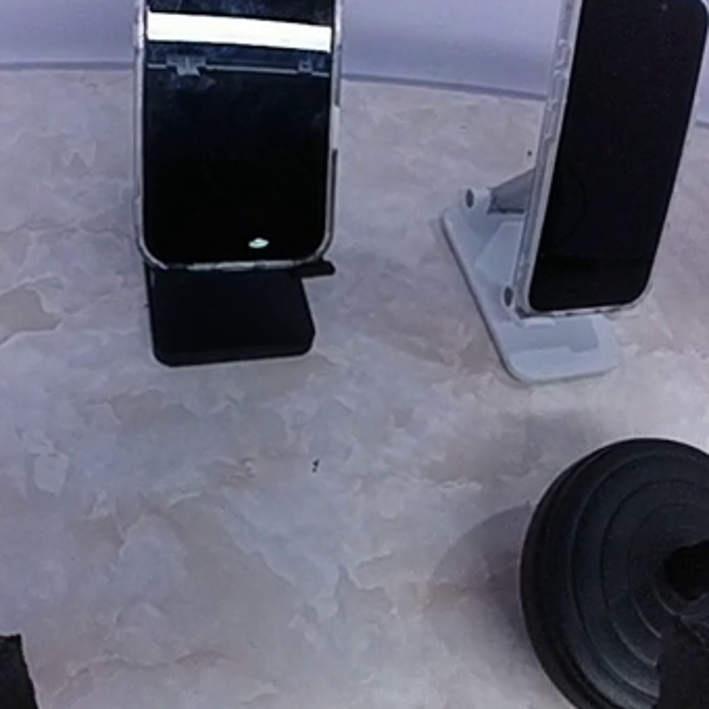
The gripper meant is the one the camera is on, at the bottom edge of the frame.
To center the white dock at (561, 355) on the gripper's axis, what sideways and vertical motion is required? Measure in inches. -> The in-plane displacement from the gripper axis to the white dock at (561, 355) amounts to 4.2 inches right and 3.1 inches down.
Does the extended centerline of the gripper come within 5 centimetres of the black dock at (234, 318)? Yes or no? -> no
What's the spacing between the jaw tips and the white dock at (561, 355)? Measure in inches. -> The distance from the fingertips to the white dock at (561, 355) is 10.7 inches.
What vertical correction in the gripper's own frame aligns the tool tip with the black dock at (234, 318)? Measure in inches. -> In the gripper's own frame, the vertical correction needed to align with the black dock at (234, 318) is 2.1 inches down.
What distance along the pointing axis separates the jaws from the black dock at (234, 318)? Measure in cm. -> Depth-wise, along the approach, the black dock at (234, 318) lies in front of the fingers by 22.2 centimetres.
